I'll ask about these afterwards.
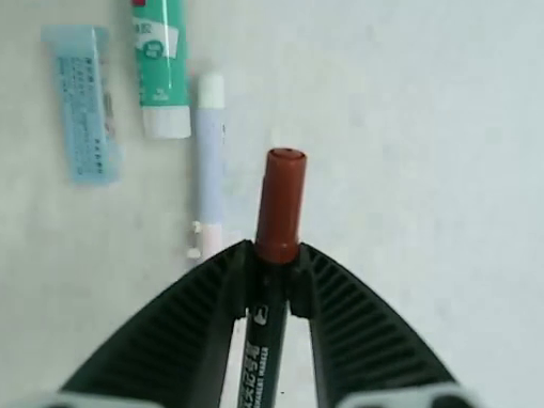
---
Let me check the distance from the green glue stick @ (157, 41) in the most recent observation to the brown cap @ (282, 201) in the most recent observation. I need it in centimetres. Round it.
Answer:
12 cm.
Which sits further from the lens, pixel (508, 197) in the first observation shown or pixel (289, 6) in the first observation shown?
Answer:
Pixel (508, 197) in the first observation shown.
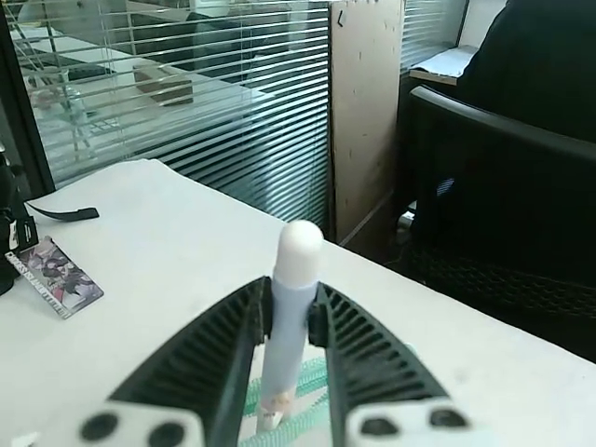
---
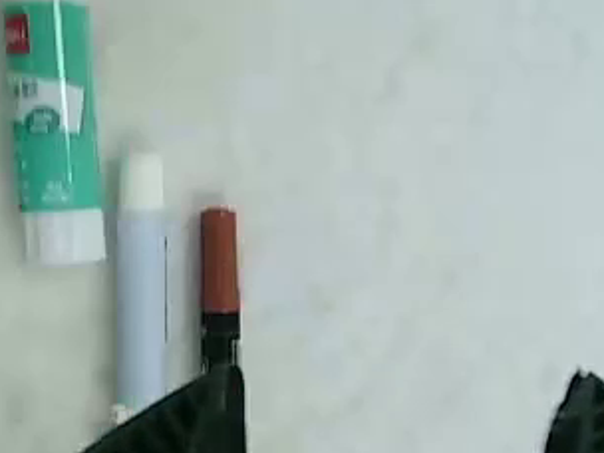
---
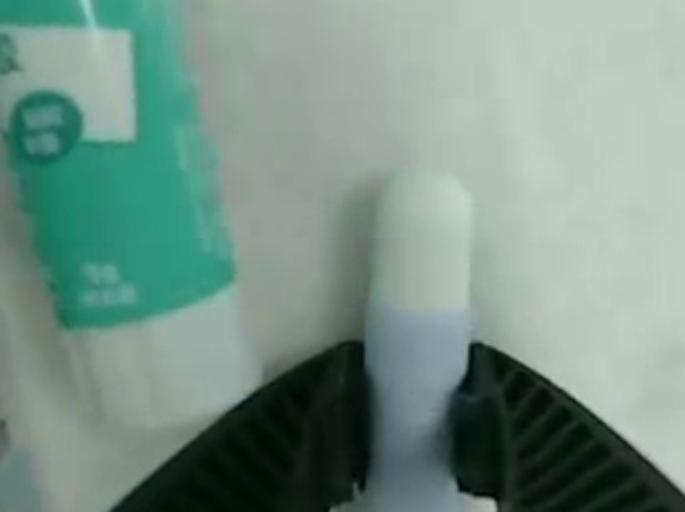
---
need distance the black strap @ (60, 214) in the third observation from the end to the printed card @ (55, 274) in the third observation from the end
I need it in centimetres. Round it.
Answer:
15 cm.
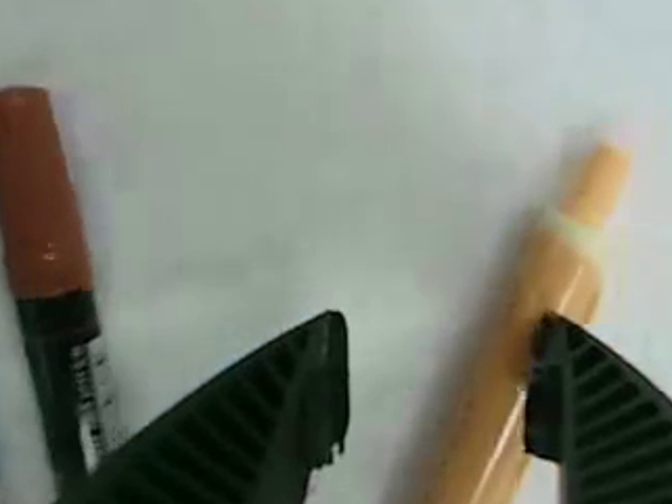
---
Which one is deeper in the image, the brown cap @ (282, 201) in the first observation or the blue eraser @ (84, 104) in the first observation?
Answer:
The blue eraser.
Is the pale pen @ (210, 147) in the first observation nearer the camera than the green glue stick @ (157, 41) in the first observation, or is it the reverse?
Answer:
The green glue stick.
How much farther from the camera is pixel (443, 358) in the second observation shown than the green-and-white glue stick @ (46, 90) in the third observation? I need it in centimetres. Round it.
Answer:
22 cm.
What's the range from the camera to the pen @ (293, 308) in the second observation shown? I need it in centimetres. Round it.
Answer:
13 cm.
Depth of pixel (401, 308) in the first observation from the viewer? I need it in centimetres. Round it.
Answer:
28 cm.
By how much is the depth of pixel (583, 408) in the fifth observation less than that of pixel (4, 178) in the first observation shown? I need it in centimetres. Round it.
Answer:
13 cm.
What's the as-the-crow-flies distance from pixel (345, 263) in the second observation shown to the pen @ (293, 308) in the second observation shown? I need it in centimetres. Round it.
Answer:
43 cm.
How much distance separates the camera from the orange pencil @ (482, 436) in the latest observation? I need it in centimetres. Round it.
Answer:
17 cm.
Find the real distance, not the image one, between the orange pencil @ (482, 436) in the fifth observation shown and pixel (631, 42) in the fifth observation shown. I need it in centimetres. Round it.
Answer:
7 cm.
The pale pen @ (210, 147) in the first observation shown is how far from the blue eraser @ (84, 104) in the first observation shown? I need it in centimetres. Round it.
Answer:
6 cm.
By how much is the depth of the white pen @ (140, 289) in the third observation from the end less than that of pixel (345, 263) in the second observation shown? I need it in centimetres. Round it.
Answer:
31 cm.
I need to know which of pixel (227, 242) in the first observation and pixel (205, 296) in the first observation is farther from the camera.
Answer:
Pixel (227, 242) in the first observation.
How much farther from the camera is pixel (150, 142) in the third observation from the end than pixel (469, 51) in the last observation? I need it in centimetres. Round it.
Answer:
10 cm.
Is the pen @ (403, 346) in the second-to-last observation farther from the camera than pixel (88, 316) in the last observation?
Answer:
No.
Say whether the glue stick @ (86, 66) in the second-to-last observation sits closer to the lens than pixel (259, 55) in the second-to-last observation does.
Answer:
Yes.
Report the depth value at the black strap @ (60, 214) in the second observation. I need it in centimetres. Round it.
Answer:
61 cm.
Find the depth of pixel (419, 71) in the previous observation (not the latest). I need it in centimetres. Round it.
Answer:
14 cm.
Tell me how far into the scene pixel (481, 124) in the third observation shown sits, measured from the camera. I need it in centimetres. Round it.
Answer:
28 cm.
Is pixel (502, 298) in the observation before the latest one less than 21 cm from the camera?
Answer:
Yes.
